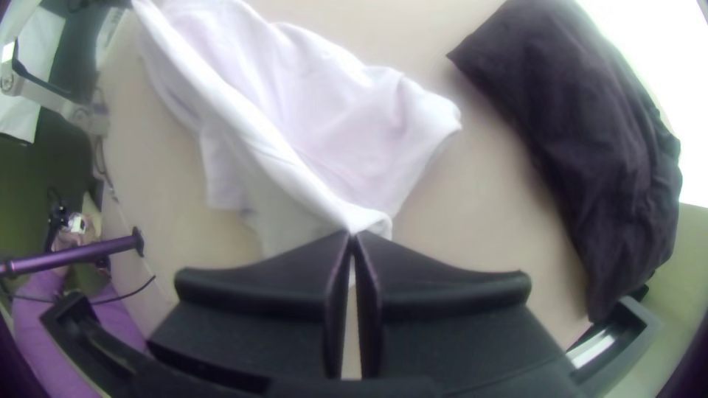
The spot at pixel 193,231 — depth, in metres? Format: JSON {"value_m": 0.299}
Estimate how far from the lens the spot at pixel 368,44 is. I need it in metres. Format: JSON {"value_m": 0.225}
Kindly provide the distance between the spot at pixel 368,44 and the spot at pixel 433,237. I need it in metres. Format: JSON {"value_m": 0.192}
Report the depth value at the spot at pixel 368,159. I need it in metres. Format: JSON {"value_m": 0.177}
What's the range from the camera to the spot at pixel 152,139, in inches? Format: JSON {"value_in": 12.8}
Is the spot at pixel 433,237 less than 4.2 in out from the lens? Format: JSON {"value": false}
